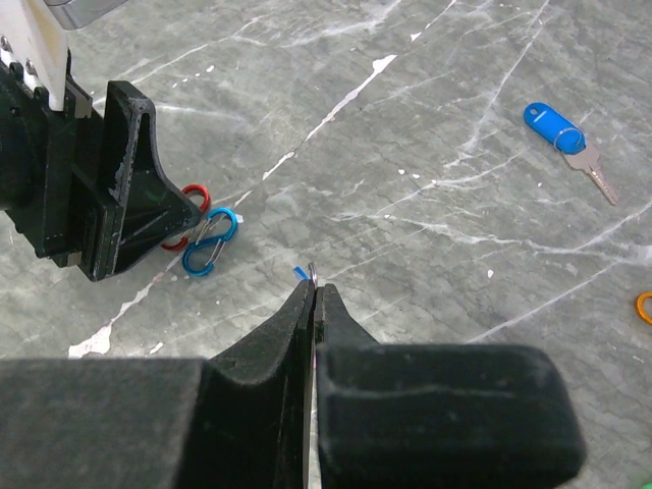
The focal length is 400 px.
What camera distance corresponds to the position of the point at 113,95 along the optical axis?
0.548 feet

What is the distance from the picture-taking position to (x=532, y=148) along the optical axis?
289 millimetres

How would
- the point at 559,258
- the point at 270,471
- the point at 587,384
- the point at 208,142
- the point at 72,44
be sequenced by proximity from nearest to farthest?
the point at 270,471
the point at 587,384
the point at 559,258
the point at 208,142
the point at 72,44

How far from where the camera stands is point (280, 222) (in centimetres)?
28.4

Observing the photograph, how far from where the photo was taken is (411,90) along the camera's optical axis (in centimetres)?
30.5

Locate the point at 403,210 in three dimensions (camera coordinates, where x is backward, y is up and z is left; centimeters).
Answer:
(-28.2, 2.2, -4.9)

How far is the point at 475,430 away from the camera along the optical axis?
0.098 feet

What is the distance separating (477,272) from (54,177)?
0.243 meters

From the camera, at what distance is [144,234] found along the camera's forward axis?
23.6cm

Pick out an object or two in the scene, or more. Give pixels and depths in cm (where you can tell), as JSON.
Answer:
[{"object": "keyring", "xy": [312, 272]}, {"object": "blue tag", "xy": [555, 127], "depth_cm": 28.4}]

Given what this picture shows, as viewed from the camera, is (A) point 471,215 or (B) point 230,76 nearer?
(A) point 471,215

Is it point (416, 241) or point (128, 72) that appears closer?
point (416, 241)

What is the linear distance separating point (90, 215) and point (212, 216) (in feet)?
0.323

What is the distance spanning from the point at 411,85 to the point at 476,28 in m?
0.074

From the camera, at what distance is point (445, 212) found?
28.0cm

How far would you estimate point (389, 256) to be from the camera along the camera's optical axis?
0.274m

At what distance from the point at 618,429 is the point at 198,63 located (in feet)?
1.281

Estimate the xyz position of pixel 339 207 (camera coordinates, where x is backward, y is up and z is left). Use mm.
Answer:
(-285, 24, -4)
